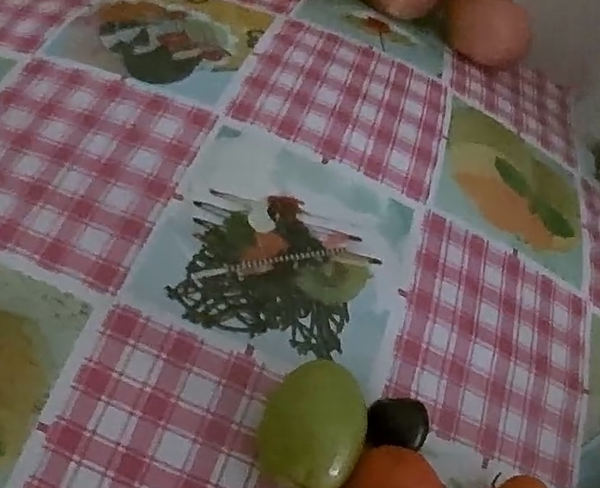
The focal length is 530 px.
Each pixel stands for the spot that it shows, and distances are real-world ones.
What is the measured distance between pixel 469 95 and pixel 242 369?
275 millimetres

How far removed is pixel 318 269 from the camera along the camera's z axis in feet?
0.813

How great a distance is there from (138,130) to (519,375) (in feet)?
0.773

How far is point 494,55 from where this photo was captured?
384 mm

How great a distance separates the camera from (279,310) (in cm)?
23.1

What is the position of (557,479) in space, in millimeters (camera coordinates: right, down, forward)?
(138, 112, 228)

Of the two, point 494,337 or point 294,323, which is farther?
point 494,337

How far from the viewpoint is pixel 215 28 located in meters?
0.325

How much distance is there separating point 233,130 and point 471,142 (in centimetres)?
15.9

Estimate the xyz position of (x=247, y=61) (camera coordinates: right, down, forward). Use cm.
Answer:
(-2.9, -11.5, 31.4)

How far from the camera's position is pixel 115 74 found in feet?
0.923

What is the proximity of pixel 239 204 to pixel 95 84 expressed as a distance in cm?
11.4

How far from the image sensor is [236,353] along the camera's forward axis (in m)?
0.214

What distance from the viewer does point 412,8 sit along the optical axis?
15.22 inches

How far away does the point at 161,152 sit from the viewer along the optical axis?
10.24 inches

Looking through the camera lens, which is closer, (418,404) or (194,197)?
(418,404)

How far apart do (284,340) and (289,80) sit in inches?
6.67

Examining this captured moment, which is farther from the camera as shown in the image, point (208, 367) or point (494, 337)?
point (494, 337)

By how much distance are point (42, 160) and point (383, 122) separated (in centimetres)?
19.6

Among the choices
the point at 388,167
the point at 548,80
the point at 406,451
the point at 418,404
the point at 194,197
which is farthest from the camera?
the point at 548,80

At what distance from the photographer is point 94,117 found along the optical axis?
0.261 m

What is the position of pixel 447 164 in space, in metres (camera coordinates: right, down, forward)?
(0.091, -0.052, 0.315)

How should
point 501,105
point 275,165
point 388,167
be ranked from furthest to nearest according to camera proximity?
point 501,105 > point 388,167 > point 275,165
